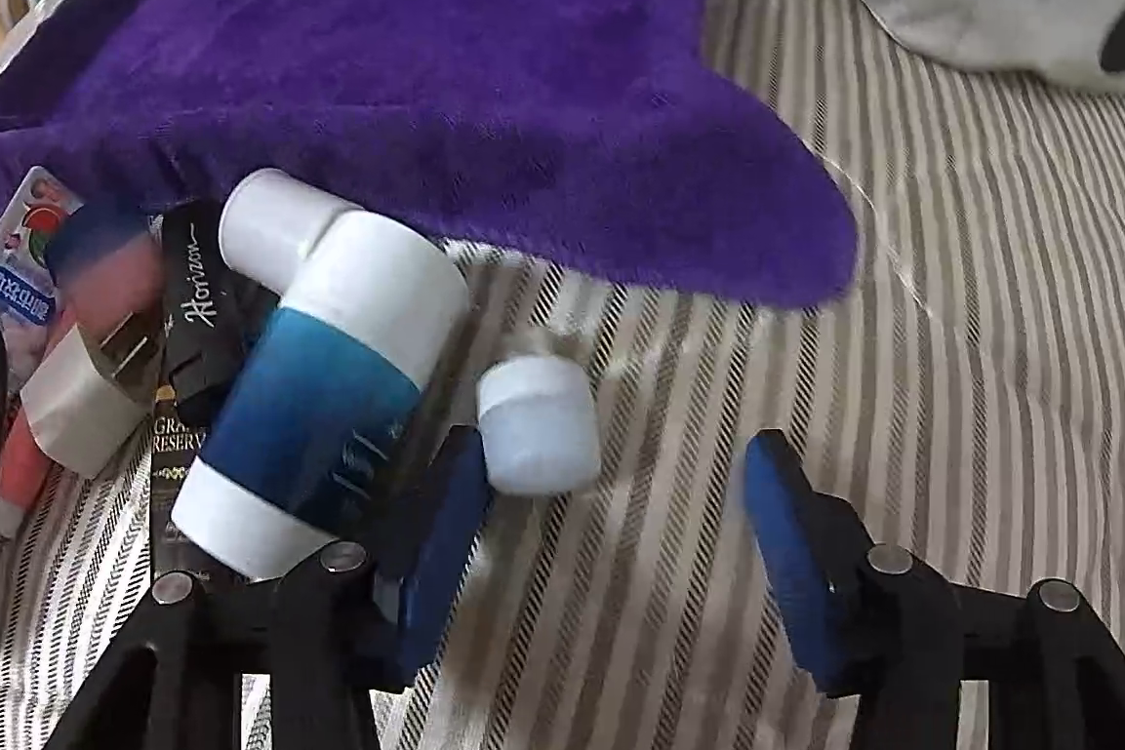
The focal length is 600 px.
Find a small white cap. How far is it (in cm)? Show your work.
Location: (532, 401)
Endpoints: (530, 356), (545, 495)
Size in pixels = sqrt((545 - 530)^2 + (495 - 356)^2) = 140 px
Real size ≈ 2.8 cm
Distance from the camera = focal length * real size / size in pixels = 600 * 2.8 / 140 = 12.0 cm
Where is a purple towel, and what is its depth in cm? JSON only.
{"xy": [466, 45], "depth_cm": 19.1}
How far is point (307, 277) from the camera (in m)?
0.112
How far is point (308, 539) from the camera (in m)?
0.090
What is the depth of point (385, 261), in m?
0.113
